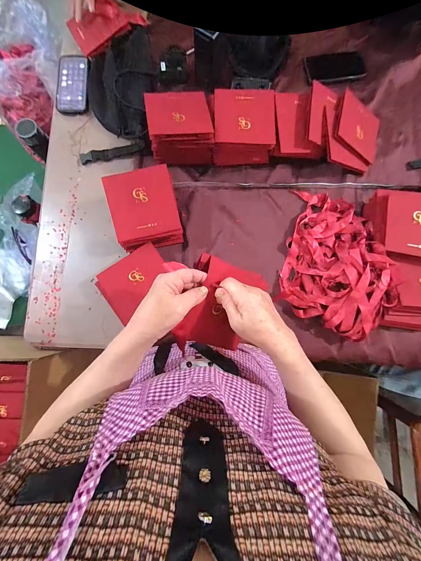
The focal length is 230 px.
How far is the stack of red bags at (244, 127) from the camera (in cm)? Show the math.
Edges: (244, 90), (244, 165)
Real size across the line of sight ≈ 18.6 cm
Size in the image = 165 - 90 = 75 px
Distance = focal length · real size / size in the image = 230 · 18.6 / 75 = 57.0 cm
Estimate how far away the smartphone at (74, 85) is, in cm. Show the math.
Edges: (72, 55), (71, 115)
Real size across the line of sight ≈ 15.9 cm
Size in the image = √((72 - 71)² + (115 - 55)²) = 60 px
Distance = focal length · real size / size in the image = 230 · 15.9 / 60 = 61.0 cm
